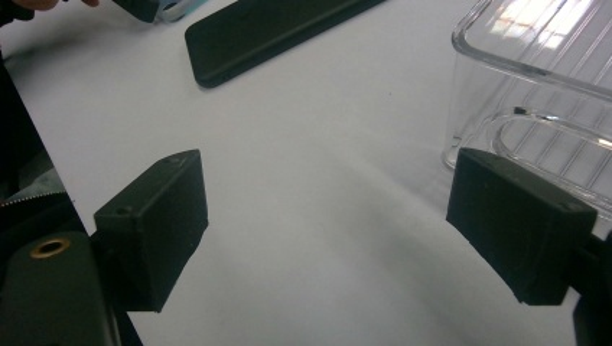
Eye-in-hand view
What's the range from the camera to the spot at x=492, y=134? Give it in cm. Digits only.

15

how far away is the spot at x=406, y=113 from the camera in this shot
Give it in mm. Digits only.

173

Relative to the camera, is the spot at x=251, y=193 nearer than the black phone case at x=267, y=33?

yep

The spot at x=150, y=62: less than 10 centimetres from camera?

nope

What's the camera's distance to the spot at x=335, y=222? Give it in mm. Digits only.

154

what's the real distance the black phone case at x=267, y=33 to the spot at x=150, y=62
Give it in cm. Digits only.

12

